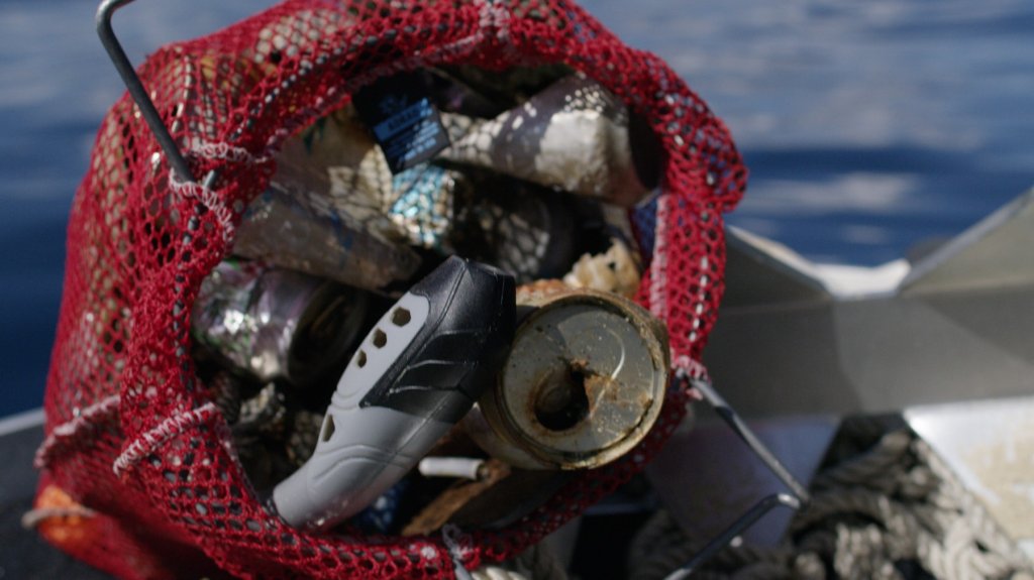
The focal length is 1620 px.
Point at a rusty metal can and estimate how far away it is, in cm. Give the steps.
Location: (573, 382)
Edge pixels: (499, 456), (643, 310)
Apparent size = sqrt((643 - 499)^2 + (456 - 310)^2) = 205 px
True size ≈ 6.3 cm
Distance = focal length * true size / apparent size = 1620 * 6.3 / 205 = 49.8 cm
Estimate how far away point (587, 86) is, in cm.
56.9
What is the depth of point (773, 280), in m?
0.665
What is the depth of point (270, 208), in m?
0.539
